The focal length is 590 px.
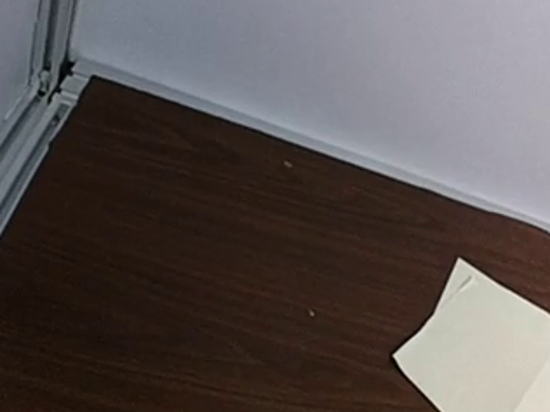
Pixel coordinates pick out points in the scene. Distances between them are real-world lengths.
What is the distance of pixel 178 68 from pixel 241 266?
0.722ft

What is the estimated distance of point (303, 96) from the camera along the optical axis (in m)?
0.561

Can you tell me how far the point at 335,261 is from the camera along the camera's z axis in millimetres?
479

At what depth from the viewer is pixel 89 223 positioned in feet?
1.383

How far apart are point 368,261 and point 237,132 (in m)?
0.171

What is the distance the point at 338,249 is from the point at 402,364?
112 millimetres

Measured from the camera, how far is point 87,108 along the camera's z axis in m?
0.499

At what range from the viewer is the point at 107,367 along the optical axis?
13.85 inches

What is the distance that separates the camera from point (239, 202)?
1.597 ft

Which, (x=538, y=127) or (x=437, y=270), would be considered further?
(x=538, y=127)

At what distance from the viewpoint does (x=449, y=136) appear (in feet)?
1.888

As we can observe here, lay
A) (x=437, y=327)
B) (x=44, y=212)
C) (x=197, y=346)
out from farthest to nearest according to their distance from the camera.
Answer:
1. (x=437, y=327)
2. (x=44, y=212)
3. (x=197, y=346)

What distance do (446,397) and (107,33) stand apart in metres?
0.442

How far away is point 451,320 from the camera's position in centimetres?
47.6

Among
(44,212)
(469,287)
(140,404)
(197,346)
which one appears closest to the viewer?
(140,404)

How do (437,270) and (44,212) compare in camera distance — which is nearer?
(44,212)

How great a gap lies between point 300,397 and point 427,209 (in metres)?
0.257

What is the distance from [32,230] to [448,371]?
1.091 ft

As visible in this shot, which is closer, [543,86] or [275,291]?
[275,291]

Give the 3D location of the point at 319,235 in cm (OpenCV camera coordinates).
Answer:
(3.7, 2.5, 49.3)

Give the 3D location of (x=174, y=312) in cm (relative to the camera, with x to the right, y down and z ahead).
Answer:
(-6.9, 7.3, 39.8)

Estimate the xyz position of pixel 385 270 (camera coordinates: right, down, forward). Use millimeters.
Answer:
(93, 55, 490)

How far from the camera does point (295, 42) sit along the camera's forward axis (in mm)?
523
